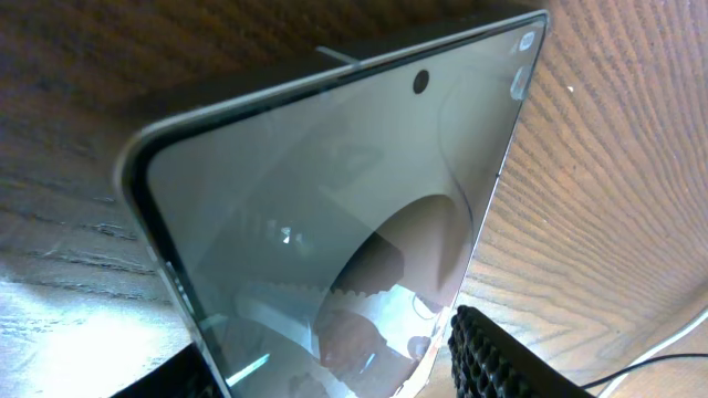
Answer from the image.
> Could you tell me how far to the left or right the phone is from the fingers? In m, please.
0.008 metres left
